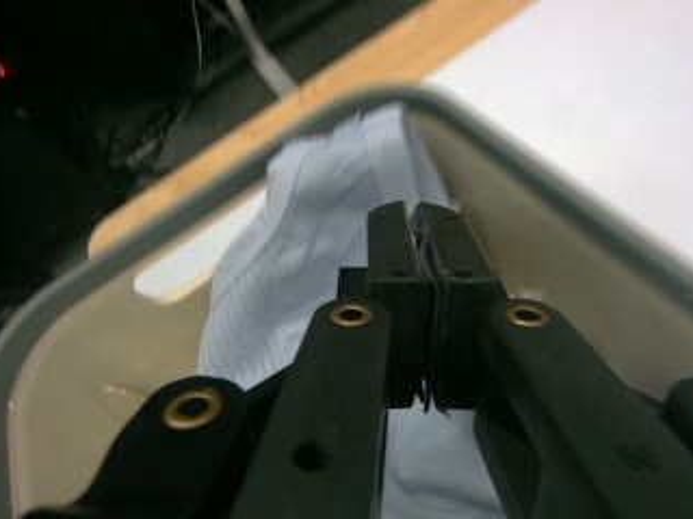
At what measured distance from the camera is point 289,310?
188 mm

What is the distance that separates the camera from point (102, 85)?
60.55 inches

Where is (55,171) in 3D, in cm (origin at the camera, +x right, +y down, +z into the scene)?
(-76.3, -23.1, 128.0)

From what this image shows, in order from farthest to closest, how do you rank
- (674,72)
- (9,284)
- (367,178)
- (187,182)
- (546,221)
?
(9,284), (187,182), (674,72), (367,178), (546,221)

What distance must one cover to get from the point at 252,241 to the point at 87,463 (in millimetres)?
104

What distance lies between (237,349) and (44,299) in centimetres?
7.2

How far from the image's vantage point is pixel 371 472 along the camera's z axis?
4.9 centimetres

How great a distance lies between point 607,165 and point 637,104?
0.151ft

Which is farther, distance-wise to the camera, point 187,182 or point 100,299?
point 187,182

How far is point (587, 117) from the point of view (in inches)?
9.90

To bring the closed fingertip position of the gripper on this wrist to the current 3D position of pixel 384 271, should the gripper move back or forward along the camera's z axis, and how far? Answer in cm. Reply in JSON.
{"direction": "back", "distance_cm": 2.5}

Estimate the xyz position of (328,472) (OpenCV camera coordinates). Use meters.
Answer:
(-0.002, 0.023, 0.050)

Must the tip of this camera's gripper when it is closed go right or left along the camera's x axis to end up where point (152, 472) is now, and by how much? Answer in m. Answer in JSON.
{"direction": "left", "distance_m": 0.039}

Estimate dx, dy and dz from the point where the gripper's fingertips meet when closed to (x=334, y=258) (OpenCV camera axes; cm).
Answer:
(-2.2, -0.2, 7.5)

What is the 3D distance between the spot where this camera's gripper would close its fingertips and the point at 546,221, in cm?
5.8

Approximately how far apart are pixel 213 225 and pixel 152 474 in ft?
0.488

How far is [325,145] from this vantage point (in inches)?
6.81

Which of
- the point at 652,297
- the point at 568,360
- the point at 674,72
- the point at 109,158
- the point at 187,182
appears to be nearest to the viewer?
the point at 568,360

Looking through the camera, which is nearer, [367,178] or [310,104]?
[367,178]

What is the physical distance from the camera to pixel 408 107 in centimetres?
17.6

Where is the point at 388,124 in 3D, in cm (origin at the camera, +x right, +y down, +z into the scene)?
(1.5, -4.8, 16.6)

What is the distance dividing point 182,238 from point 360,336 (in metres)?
0.136

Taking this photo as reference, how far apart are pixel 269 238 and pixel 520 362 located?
0.127m

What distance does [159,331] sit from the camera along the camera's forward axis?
20.9 cm

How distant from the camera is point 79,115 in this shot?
1.647 metres

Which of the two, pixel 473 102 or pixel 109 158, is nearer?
pixel 473 102

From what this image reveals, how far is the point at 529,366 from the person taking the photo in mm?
63
